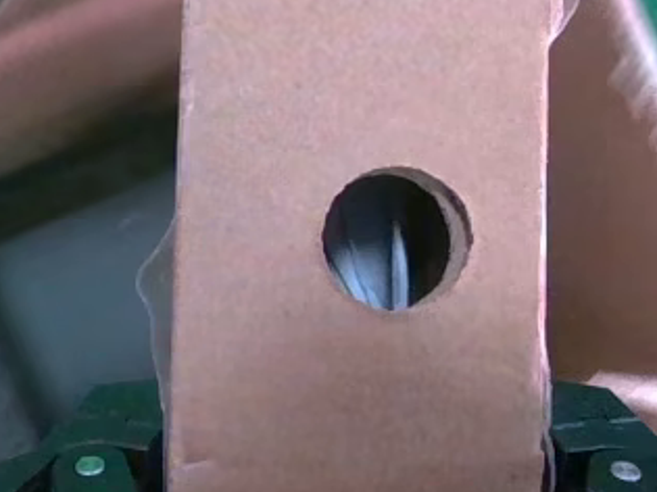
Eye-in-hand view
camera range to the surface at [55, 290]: 55.1 cm.
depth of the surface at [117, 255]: 56.1 cm.
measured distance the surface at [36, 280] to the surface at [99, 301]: 3.9 cm.
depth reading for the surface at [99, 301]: 55.6 cm.
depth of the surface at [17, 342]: 54.1 cm.
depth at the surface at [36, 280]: 54.9 cm.
